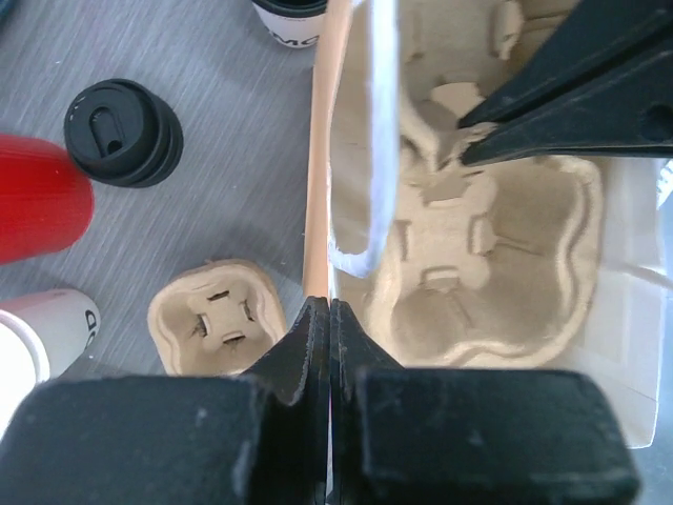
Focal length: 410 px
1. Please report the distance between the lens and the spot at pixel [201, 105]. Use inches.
14.8 in
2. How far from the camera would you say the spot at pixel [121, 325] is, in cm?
40.0 cm
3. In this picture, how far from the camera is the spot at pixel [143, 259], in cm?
39.2 cm
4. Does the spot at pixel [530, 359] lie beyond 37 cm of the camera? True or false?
false
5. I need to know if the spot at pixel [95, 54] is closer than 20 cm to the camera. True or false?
false
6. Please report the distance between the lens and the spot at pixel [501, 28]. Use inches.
6.5 in
